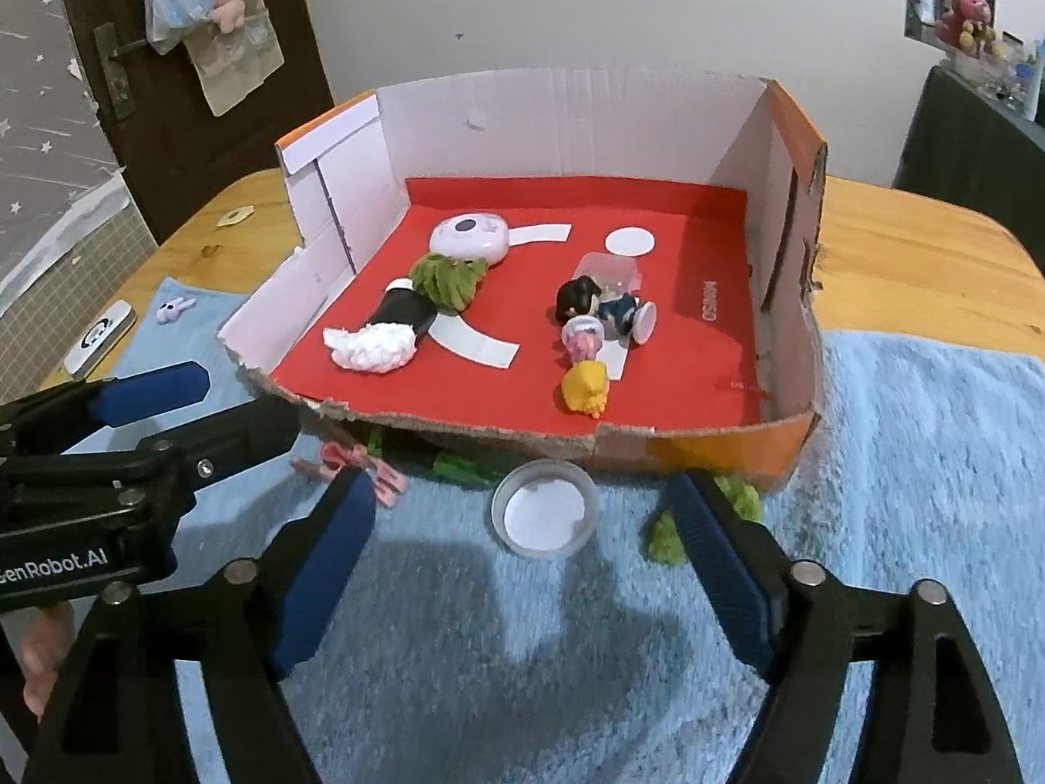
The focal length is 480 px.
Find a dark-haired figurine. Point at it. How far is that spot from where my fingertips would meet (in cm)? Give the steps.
Where the fingertips would meet: pixel (524, 482), depth ≈ 12.9 cm
Dark-haired figurine: pixel (633, 318), depth ≈ 22.2 cm
Ahead = object depth - fingertip depth = 22.2 - 12.9 = 9.3 cm
Right of the fingertips ≈ 5.3 cm
Down from the fingertips ≈ -5.2 cm
Distance = √(ahead² + right² + down²) = √(9.3² + 5.3² + (-5.2)²) = 11.9 cm
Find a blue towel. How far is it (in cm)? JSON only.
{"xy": [488, 704], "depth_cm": 13.1}
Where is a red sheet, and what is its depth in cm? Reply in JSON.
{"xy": [693, 377], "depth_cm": 21.1}
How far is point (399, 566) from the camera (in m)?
0.17
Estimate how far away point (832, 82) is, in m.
0.88
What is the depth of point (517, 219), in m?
0.34
